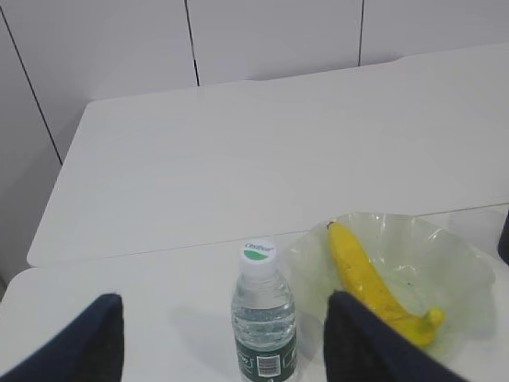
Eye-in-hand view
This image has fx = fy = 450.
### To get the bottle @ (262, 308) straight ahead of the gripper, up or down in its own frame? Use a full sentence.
In gripper coordinates, pointing straight at the bottle @ (262, 308) requires the gripper to move down.

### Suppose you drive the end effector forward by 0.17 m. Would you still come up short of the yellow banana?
yes

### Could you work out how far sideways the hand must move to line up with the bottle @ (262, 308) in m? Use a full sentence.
Laterally, the bottle @ (262, 308) lies away from the gripper tips by 0.037 m right.

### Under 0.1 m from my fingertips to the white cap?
no

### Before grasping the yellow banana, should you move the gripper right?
yes

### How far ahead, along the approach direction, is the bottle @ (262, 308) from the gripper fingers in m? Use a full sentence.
To be level with the bottle @ (262, 308), the gripper must still advance 0.224 m.

